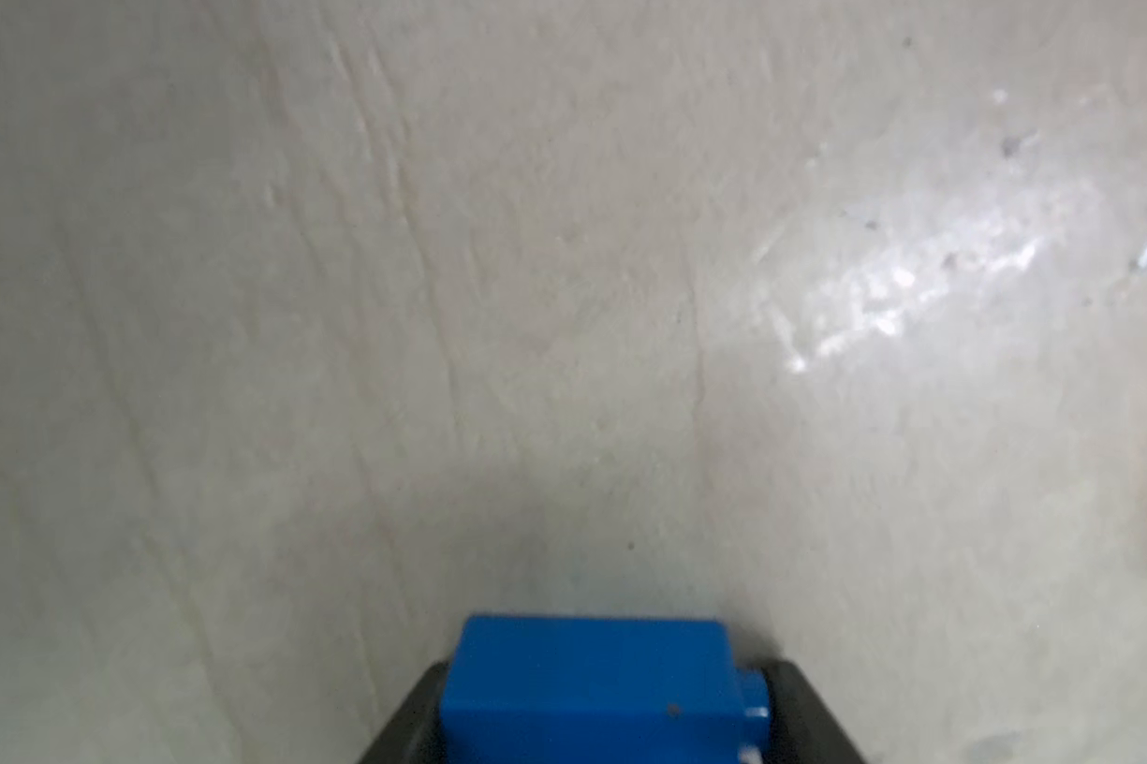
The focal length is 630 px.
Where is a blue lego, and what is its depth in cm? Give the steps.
Position in the image: (602, 720)
Endpoints: (445, 753), (741, 759)
Span in pixels = √((741 - 445)² + (759 - 753)²) = 296 px
True span ≈ 3.8 cm
Depth = focal length · true span / span in pixels = 630 · 3.8 / 296 = 8.1 cm
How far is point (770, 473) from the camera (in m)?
0.088
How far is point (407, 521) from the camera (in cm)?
9.0
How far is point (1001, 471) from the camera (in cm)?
8.8
